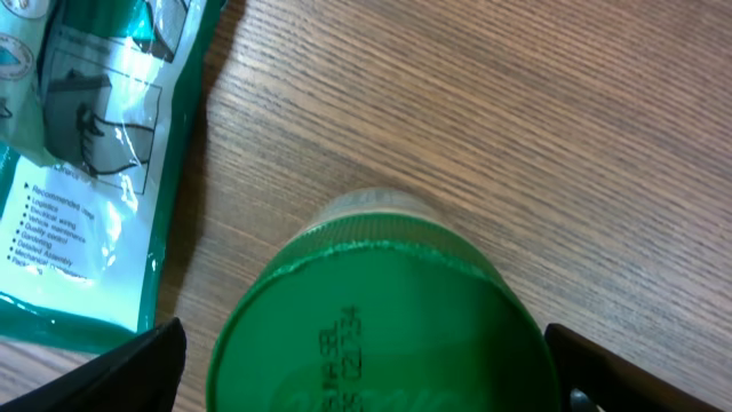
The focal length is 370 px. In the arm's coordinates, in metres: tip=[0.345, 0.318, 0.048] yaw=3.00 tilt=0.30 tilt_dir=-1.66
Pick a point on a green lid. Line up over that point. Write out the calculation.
Green lid: at (382, 325)
Going straight down, the gripper lands at: (361, 341)
Error right in the image ≈ 0.005 m
Error up in the image ≈ 0.016 m
Image right, in the arm's axes = (cos(yaw), sin(yaw)) = (cos(3.00), sin(3.00)) = (-0.990, 0.141)
Image up, in the arm's axes = (-sin(yaw), cos(yaw)) = (-0.141, -0.990)
Move = error right * image right + error up * image up = 0.005 * (-0.990, 0.141) + 0.016 * (-0.141, -0.990) = (-0.007, -0.015) m
New position = tip + move = (0.345, 0.318) + (-0.007, -0.015) = (0.338, 0.303) m
Length of the move = sqrt((-0.007)^2 + (-0.015)^2) = 0.017 m
Lined up before the move (within 0.02 m)? 0.017 < 0.02, so yes
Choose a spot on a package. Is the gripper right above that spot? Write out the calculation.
Package: at (85, 206)
Going straight down, the gripper lands at: (361, 341)
Error right in the image ≈ -0.102 m
Error up in the image ≈ 0.029 m
Image right, in the arm's axes = (cos(yaw), sin(yaw)) = (cos(3.00), sin(3.00)) = (-0.990, 0.141)
Image up, in the arm's axes = (-sin(yaw), cos(yaw)) = (-0.141, -0.990)
Move = error right * image right + error up * image up = -0.102 * (-0.990, 0.141) + 0.029 * (-0.141, -0.990) = (0.097, -0.043) m
New position = tip + move = (0.345, 0.318) + (0.097, -0.043) = (0.442, 0.275) m
Length of the move = sqrt(0.097^2 + (-0.043)^2) = 0.106 m
Lined up (within 0.02 m)? 0.106 >= 0.02, so no
